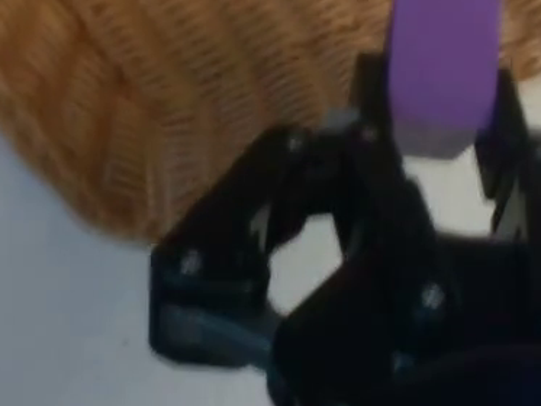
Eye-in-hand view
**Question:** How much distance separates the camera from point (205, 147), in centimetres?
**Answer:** approx. 37.8 cm

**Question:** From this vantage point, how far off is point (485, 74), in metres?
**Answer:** approx. 0.210 m

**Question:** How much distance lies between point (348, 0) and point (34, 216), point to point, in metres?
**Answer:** approx. 0.176 m

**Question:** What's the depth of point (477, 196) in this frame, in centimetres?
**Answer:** approx. 40.9 cm

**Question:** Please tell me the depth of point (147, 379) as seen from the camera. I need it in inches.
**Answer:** approx. 18.0 in

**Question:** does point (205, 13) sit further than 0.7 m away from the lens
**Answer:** nope

